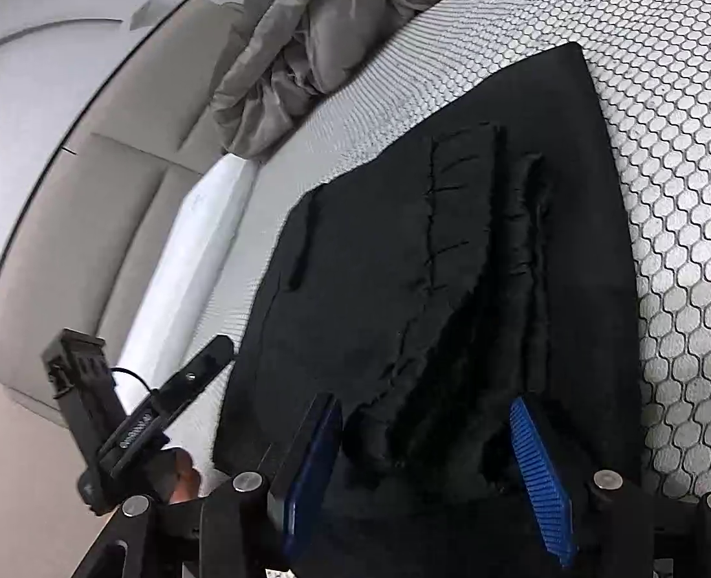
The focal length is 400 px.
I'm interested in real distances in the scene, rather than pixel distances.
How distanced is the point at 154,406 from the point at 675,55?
33.7cm

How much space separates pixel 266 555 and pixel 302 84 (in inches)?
28.95

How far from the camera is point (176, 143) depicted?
1263mm

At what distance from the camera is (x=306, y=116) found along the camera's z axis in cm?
73.2

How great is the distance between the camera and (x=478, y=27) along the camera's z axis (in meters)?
0.304

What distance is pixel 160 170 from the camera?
1.219 meters

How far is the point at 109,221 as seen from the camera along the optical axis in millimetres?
1098

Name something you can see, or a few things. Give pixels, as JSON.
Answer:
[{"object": "pants", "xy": [568, 184]}]

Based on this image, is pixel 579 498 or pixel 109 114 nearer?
pixel 579 498

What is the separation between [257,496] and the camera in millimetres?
68

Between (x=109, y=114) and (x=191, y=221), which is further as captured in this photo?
(x=109, y=114)

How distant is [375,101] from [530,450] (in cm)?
43.2

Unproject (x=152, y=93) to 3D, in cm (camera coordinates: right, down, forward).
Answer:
(-81.8, -74.7, 124.3)

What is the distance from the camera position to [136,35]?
137.2 cm

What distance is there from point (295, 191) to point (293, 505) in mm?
497

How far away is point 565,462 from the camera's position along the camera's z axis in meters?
0.068

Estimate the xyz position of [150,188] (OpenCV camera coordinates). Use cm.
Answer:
(-71.6, -34.4, 118.9)

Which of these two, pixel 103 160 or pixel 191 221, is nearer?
pixel 191 221
